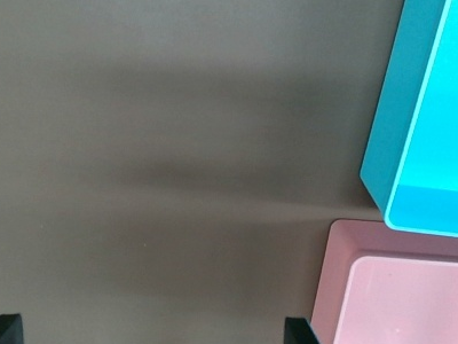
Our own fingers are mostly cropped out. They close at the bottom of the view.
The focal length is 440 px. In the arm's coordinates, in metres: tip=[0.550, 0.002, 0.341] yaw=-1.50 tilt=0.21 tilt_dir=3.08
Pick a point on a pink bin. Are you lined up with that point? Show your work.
Pink bin: at (333, 315)
Going straight down, the gripper lands at: (182, 123)
Gap right in the picture: about 0.163 m
Gap up in the picture: about -0.195 m
Picture right, in the arm's axes = (cos(yaw), sin(yaw)) = (cos(-1.50), sin(-1.50)) = (0.071, -0.997)
Picture up, in the arm's axes = (-sin(yaw), cos(yaw)) = (0.997, 0.071)
Move = gap right * picture right + gap up * picture up = 0.163 * (0.071, -0.997) + (-0.195) * (0.997, 0.071) = (-0.183, -0.176) m
Target = tip + move = (0.550, 0.002) + (-0.183, -0.176) = (0.367, -0.174) m
Distance to move = sqrt((-0.183)^2 + (-0.176)^2) = 0.254 m
Lined up (within 0.02 m)? 0.254 >= 0.02, so no
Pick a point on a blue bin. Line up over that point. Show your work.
Blue bin: at (413, 85)
Going straight down, the gripper lands at: (182, 123)
Gap right in the picture: about 0.208 m
Gap up in the picture: about 0.052 m
Picture right, in the arm's axes = (cos(yaw), sin(yaw)) = (cos(-1.50), sin(-1.50)) = (0.071, -0.997)
Picture up, in the arm's axes = (-sin(yaw), cos(yaw)) = (0.997, 0.071)
Move = gap right * picture right + gap up * picture up = 0.208 * (0.071, -0.997) + 0.052 * (0.997, 0.071) = (0.067, -0.204) m
Target = tip + move = (0.550, 0.002) + (0.067, -0.204) = (0.617, -0.202) m
Distance to move = sqrt(0.067^2 + (-0.204)^2) = 0.215 m
Lined up before the move (within 0.02 m)? 0.215 >= 0.02, so no
